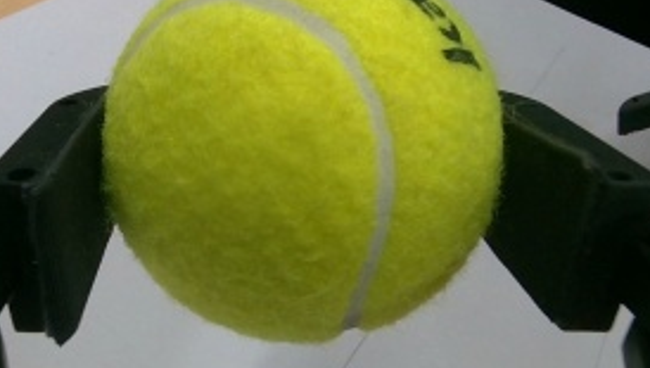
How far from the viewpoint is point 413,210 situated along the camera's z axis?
0.255 ft

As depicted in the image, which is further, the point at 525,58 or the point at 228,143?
the point at 525,58

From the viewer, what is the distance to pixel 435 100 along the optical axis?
7.7cm

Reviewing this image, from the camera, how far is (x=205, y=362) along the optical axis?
216 mm

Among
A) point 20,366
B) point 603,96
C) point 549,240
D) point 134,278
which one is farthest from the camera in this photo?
point 603,96

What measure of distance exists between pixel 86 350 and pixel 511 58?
14.15 inches

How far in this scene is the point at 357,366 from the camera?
9.12 inches

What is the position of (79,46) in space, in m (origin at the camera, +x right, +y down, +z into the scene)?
(-0.160, -0.090, 0.316)

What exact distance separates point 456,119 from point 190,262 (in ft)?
0.152

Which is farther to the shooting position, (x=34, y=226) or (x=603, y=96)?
(x=603, y=96)

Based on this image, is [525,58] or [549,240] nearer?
[549,240]

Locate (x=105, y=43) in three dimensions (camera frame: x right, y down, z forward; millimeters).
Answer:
(-146, -93, 324)

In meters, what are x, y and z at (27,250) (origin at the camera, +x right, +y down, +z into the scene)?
(-0.045, 0.010, 0.072)

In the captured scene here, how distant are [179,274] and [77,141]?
0.028m

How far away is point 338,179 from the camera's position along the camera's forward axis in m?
0.073

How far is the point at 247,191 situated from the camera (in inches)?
2.90

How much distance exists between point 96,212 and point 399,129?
5.7 cm

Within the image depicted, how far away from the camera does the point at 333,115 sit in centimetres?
7.2

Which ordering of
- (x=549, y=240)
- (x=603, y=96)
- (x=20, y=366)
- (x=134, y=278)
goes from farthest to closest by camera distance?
1. (x=603, y=96)
2. (x=134, y=278)
3. (x=20, y=366)
4. (x=549, y=240)

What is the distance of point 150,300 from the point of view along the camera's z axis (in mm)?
226

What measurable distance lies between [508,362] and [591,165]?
19.4 centimetres

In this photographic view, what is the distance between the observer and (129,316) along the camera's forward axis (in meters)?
0.219

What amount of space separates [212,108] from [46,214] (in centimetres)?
2.9
